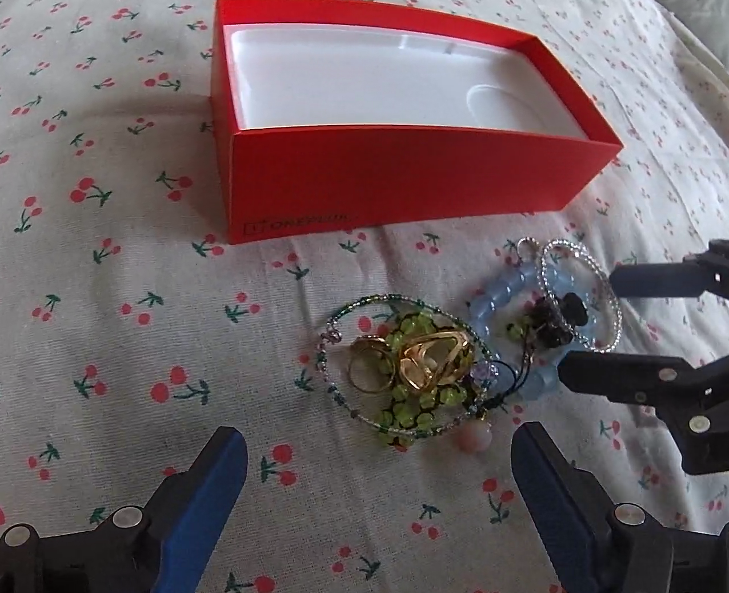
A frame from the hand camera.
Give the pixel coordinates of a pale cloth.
68,270
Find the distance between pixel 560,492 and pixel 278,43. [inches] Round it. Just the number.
8
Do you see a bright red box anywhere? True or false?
true
